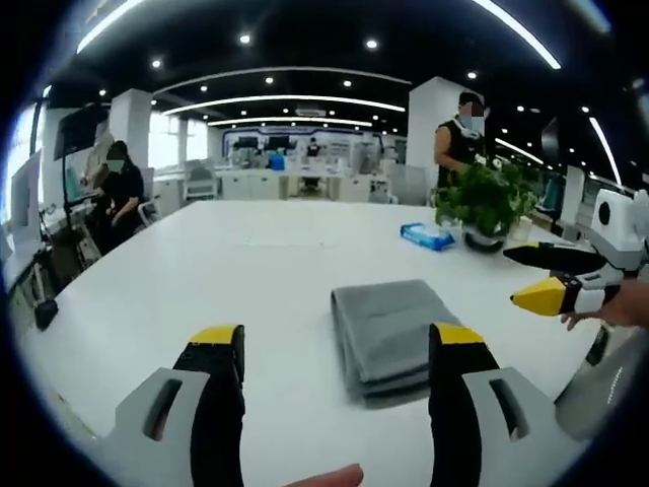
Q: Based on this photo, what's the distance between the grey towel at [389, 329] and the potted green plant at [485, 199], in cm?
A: 53.6 cm
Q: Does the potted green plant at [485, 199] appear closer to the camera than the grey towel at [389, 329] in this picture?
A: no
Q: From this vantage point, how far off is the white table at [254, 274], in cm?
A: 43.1 cm
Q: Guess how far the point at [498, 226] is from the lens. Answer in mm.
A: 537 mm
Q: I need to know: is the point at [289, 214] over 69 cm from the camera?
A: yes
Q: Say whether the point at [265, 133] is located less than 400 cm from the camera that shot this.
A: no
